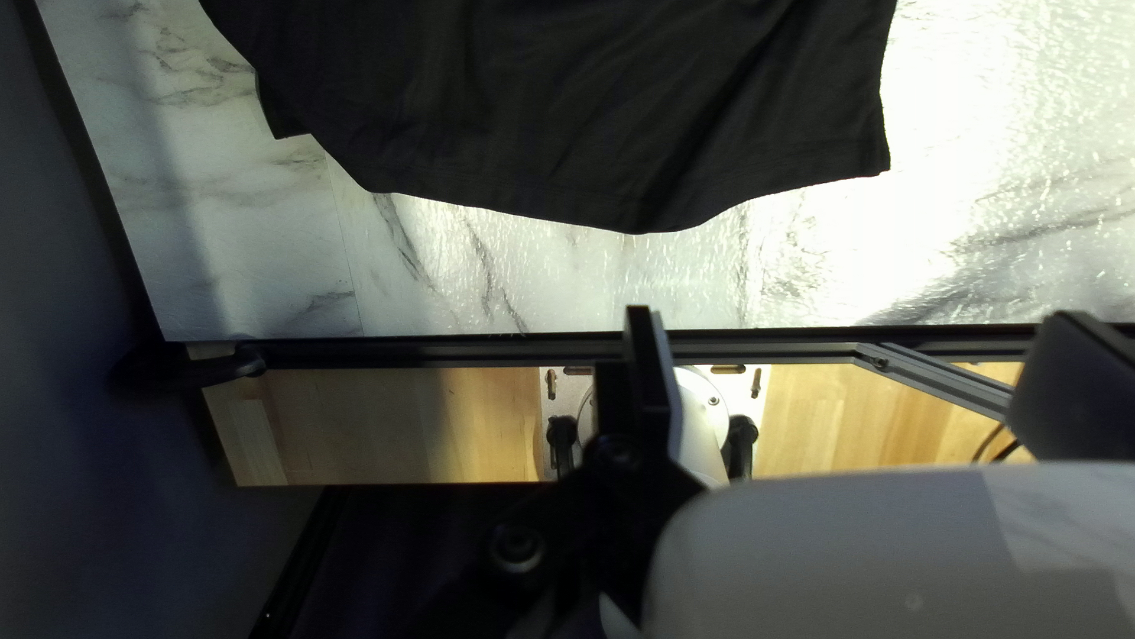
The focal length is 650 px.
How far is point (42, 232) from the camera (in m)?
0.43
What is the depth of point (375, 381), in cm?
53.9
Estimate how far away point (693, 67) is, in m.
0.40
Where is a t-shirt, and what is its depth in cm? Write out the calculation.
Pixel: (609, 114)
Endpoints: (294, 116), (882, 116)
Span in pixels = 882 − 294 = 588 px
Actual span ≈ 37.3 cm
Depth = focal length × actual span / span in pixels = 650 × 37.3 / 588 = 41.2 cm
